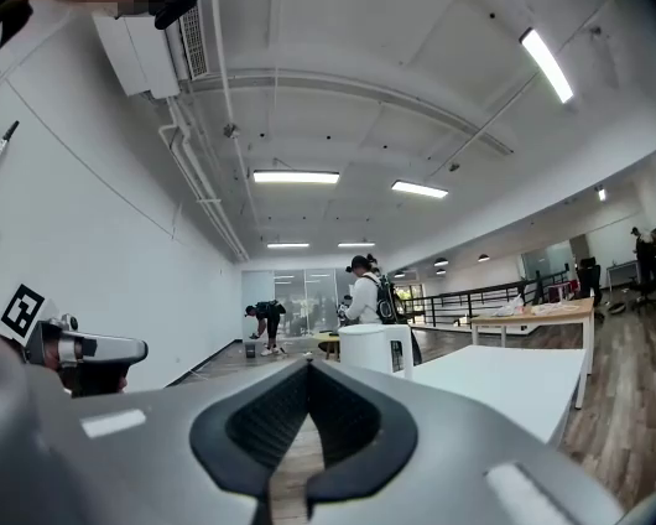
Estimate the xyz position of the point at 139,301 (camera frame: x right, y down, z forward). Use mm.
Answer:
(-1925, 386, 1354)

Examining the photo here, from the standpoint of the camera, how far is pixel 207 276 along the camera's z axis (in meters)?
3.350

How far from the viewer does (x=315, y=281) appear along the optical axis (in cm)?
610.5

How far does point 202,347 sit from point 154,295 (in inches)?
63.98

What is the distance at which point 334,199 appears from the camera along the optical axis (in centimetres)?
452.8

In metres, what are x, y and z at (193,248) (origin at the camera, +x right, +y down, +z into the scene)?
(-2.317, -0.268, 2.776)

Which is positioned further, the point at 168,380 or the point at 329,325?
the point at 329,325

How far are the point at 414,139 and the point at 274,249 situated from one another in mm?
4863

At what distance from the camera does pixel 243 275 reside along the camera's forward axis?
5.591 m

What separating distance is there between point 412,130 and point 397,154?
1.883ft

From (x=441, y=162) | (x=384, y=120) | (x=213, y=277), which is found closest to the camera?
(x=384, y=120)

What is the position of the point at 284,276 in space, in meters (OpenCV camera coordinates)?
(-1.413, 0.457, 5.897)

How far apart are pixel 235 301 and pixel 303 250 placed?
2.749 m

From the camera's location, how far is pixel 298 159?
3.003 meters

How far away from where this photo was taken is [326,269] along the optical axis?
20.504 ft

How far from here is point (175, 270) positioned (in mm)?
2147

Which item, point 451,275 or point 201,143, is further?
point 451,275

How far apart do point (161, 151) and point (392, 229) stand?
613.2 cm

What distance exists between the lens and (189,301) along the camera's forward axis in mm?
2530

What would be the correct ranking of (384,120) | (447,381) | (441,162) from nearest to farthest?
(447,381)
(384,120)
(441,162)

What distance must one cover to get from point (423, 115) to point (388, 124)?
535 millimetres

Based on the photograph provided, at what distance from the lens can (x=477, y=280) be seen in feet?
17.752

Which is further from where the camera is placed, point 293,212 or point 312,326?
point 312,326
